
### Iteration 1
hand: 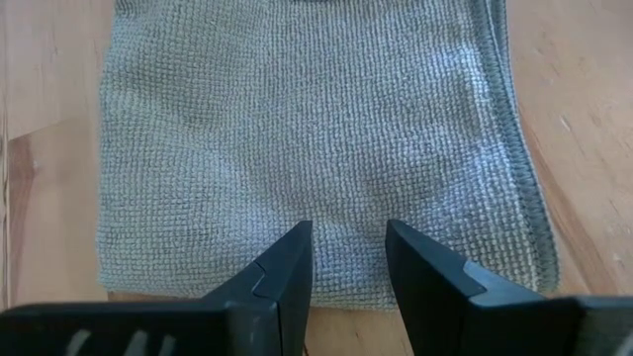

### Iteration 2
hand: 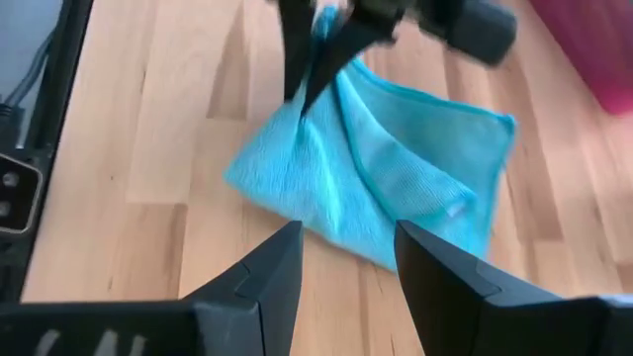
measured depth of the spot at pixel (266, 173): 23 cm.
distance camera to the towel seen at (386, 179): 25 cm.
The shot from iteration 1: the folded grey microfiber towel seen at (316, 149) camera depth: 13 cm.
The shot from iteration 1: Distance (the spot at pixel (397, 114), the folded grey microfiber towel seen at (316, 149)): 4 cm.
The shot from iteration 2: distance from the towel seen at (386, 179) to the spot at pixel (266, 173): 9 cm.
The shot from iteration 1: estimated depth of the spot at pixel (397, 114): 13 cm.
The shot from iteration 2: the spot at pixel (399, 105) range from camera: 27 cm.
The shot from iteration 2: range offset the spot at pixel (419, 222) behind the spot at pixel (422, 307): 16 cm.
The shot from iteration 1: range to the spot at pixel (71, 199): 14 cm.
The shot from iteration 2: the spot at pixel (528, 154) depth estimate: 29 cm.
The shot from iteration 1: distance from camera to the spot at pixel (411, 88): 13 cm.
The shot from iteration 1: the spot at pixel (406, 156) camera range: 12 cm.
